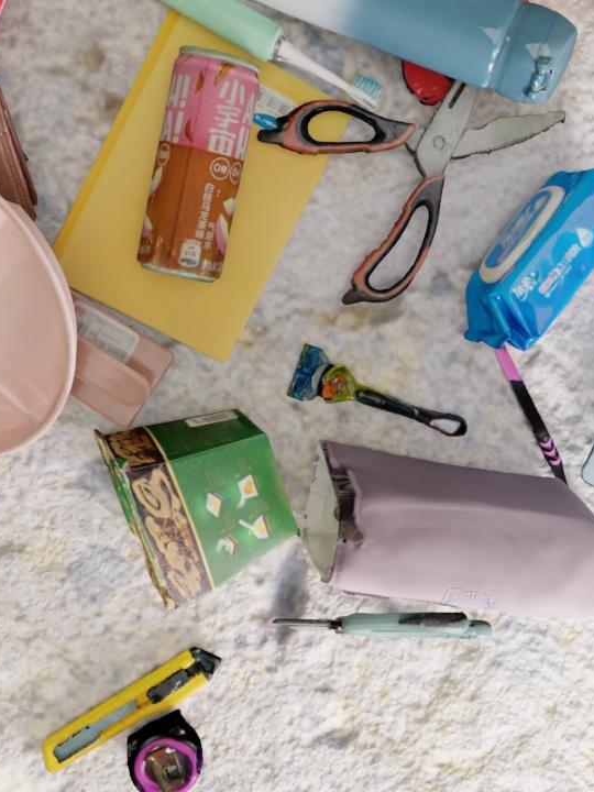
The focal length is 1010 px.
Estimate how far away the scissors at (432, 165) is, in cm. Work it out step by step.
Opposite edges: (258, 138), (564, 113)
True size across the line of sight ≈ 21.8 cm
Size in pixels = √((564 − 258)² + (138 − 113)²) = 307 px
Distance = focal length × true size / size in pixels = 1010 × 21.8 / 307 = 71.7 cm
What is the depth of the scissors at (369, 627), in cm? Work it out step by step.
Opposite edges: (277, 624), (491, 626)
True size across the line of sight ≈ 15.6 cm
Size in pixels = √((491 − 277)² + (626 − 624)²) = 214 px
Distance = focal length × true size / size in pixels = 1010 × 15.6 / 214 = 73.6 cm
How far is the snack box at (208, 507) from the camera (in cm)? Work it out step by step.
Opposite edges: (136, 427), (200, 596)
True size across the line of sight ≈ 12.7 cm
Size in pixels = √((200 − 136)² + (596 − 427)²) = 181 px
Distance = focal length × true size / size in pixels = 1010 × 12.7 / 181 = 70.9 cm
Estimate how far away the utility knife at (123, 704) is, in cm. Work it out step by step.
Opposite edges: (45, 763), (216, 655)
True size across the line of sight ≈ 15.4 cm
Size in pixels = √((216 − 45)² + (763 − 655)²) = 202 px
Distance = focal length × true size / size in pixels = 1010 × 15.4 / 202 = 77.0 cm
